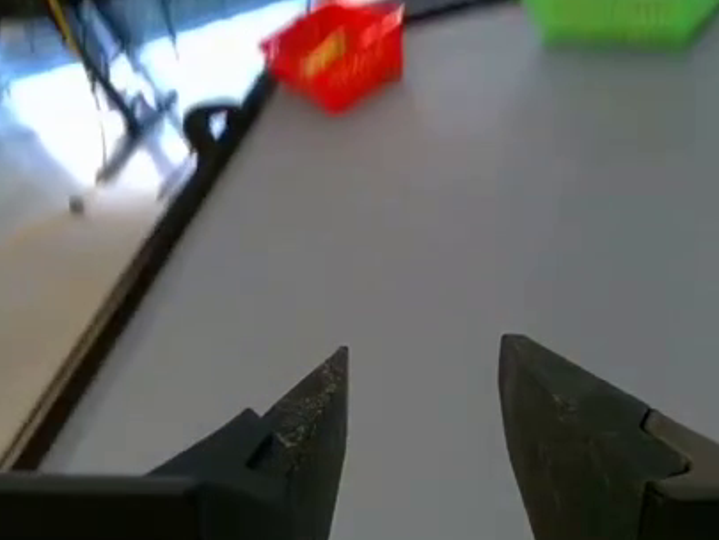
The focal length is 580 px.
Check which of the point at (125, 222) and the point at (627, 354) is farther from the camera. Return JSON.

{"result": "point at (125, 222)"}

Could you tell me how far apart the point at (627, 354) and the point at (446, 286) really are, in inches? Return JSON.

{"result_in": 4.5}

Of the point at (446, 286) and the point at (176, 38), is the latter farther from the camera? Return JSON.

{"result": true}

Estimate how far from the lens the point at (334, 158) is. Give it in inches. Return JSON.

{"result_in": 20.2}

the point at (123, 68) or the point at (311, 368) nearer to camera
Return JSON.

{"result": "point at (311, 368)"}

